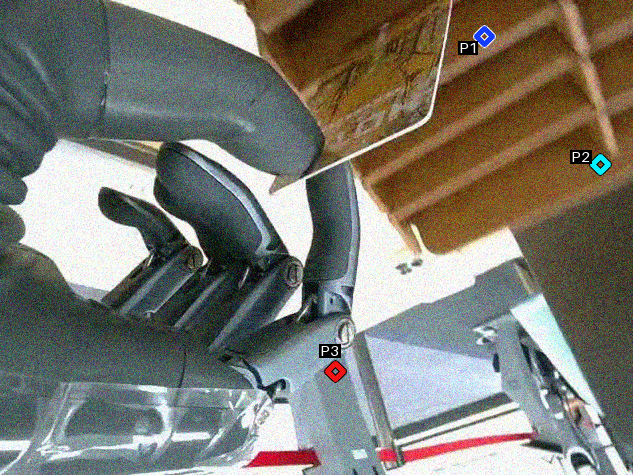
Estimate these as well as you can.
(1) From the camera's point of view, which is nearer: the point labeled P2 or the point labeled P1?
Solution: The point labeled P1
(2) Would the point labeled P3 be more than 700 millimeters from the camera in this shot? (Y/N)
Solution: Y
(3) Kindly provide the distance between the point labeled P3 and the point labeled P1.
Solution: Around 1361 millimeters
